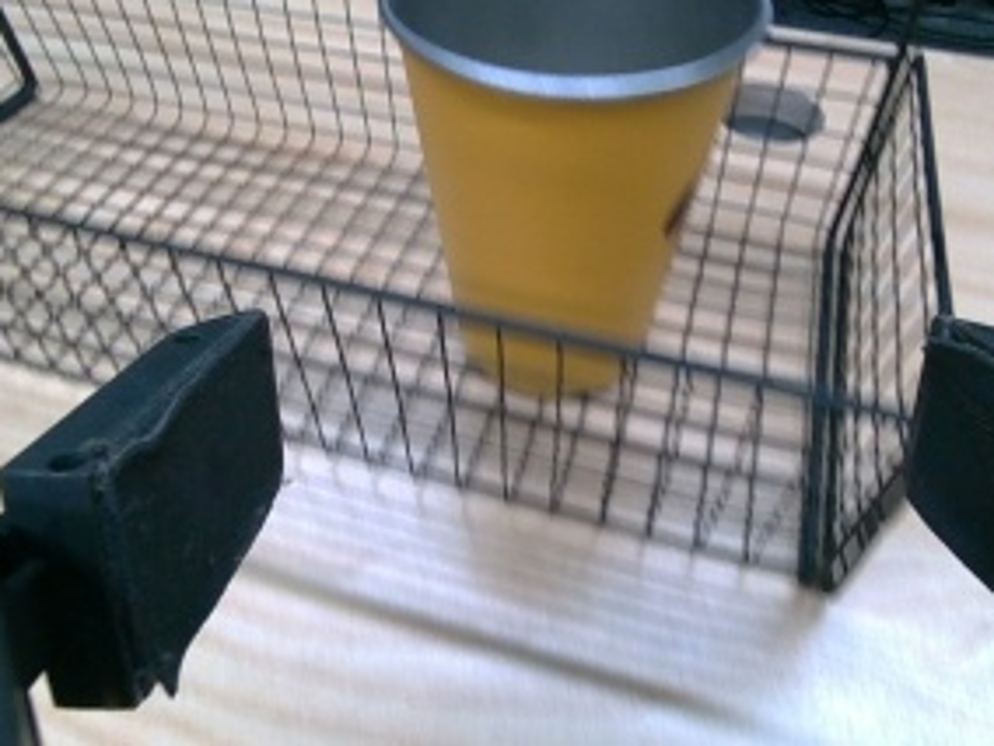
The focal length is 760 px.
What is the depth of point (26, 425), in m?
0.228
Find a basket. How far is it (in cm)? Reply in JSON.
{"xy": [103, 152], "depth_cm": 32.2}
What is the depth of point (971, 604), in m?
0.191
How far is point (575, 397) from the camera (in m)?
0.234
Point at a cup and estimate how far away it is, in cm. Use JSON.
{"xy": [575, 19], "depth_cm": 21.4}
